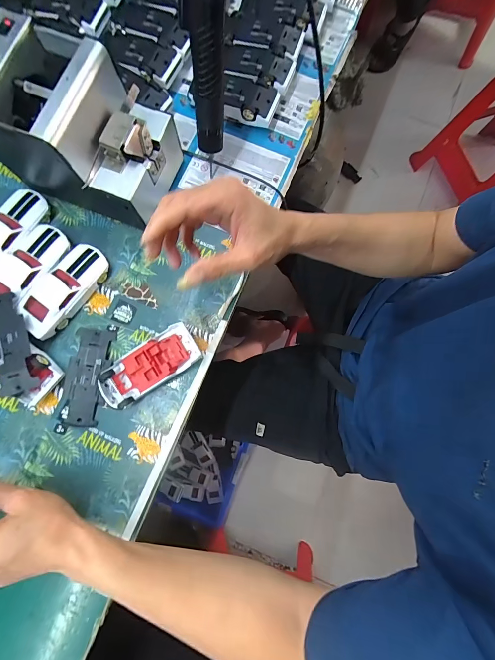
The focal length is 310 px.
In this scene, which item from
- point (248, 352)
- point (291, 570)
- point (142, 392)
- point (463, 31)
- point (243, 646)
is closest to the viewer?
point (243, 646)

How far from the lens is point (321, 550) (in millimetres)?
1026

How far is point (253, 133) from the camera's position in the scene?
1.471 feet

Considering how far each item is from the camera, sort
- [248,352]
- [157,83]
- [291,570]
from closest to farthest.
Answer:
[157,83]
[248,352]
[291,570]

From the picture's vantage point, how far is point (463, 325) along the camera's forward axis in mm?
300

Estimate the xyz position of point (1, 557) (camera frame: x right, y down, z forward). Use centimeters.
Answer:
(-21.9, 20.2, 27.7)

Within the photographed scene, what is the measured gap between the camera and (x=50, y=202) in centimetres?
43.2

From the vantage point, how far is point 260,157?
17.70 inches

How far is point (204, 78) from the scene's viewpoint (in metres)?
0.33

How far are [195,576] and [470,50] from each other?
71.80 inches

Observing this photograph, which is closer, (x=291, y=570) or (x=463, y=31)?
(x=291, y=570)

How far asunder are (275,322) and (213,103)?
726 millimetres

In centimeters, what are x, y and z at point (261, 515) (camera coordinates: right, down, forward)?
(4.8, 63.5, 106.7)

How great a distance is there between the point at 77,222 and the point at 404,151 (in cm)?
147.9

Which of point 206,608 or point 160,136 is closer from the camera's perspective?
point 206,608

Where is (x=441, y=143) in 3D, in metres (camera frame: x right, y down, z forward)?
(0.677, -0.653, 1.054)

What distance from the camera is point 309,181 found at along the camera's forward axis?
908mm

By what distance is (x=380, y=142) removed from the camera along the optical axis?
1.33 metres

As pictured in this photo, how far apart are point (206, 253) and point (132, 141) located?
0.16 meters

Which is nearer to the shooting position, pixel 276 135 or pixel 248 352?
pixel 276 135

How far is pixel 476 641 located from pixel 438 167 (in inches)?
53.20

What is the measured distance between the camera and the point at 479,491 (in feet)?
0.81

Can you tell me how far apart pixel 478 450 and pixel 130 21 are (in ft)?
2.33
